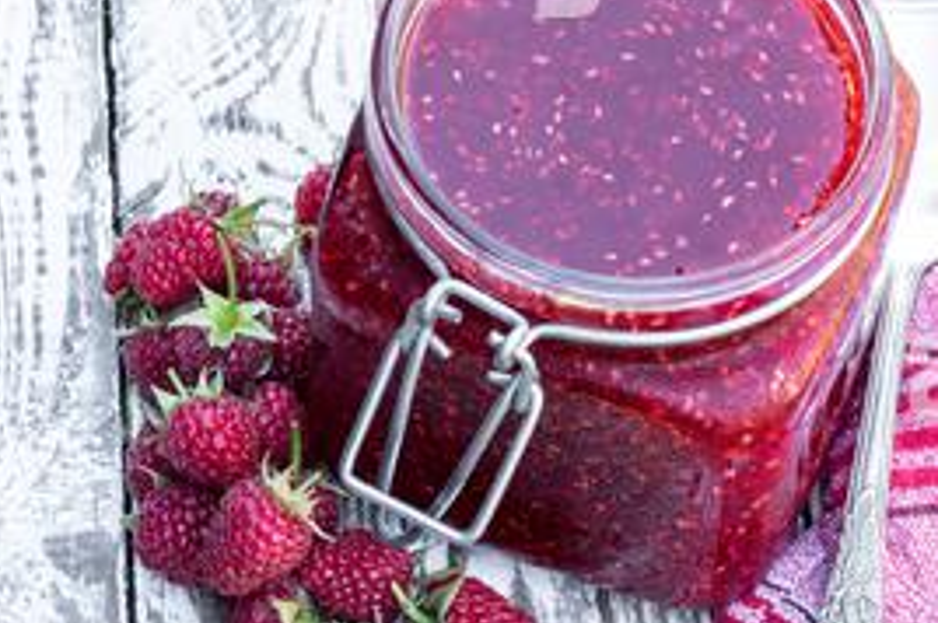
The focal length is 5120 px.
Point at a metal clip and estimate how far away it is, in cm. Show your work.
Pixel: (411, 369)
Edges: (414, 523), (484, 292)
Size in the image = √((484 − 414)² + (523 − 292)²) = 241 px
Real size ≈ 4.5 cm
Depth = focal length × real size / size in the image = 5120 × 4.5 / 241 = 95.6 cm
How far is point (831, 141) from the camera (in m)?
0.971
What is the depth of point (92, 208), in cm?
107.8
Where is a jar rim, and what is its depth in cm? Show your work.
Pixel: (610, 288)
Edges: (372, 57), (883, 190)
Size in the image = √((883 − 372)² + (190 − 57)²) = 528 px
Real size ≈ 9.9 cm
Depth = focal length × real size / size in the image = 5120 × 9.9 / 528 = 96.0 cm
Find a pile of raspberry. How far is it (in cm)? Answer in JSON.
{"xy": [260, 474], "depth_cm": 99.9}
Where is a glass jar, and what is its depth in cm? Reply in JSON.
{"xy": [607, 229], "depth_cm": 95.7}
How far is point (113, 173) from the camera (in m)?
1.083
